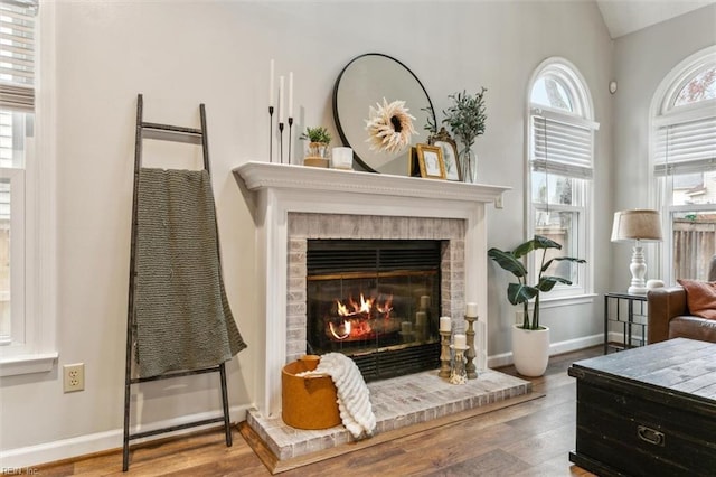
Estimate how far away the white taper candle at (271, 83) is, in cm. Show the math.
Endpoints: (272, 59), (271, 107)
Real size ≈ 27.1 cm
Apparent size = √((272 − 271)² + (107 − 59)²) = 48 px
Focal length ≈ 450 px
Distance = focal length × real size / apparent size = 450 × 27.1 / 48 = 254.1 cm
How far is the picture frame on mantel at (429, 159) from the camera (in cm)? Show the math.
Endpoints: (428, 144), (433, 178)
Real size ≈ 22.6 cm
Apparent size = √((433 − 428)² + (178 − 144)²) = 34 px
Distance = focal length × real size / apparent size = 450 × 22.6 / 34 = 299.1 cm
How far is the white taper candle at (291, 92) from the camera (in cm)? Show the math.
Endpoints: (290, 71), (290, 118)
Real size ≈ 25.4 cm
Apparent size = 118 − 71 = 47 px
Distance = focal length × real size / apparent size = 450 × 25.4 / 47 = 243.2 cm
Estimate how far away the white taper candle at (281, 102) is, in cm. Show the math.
Endpoints: (281, 75), (281, 123)
Real size ≈ 27.0 cm
Apparent size = 123 − 75 = 48 px
Distance = focal length × real size / apparent size = 450 × 27.0 / 48 = 253.1 cm
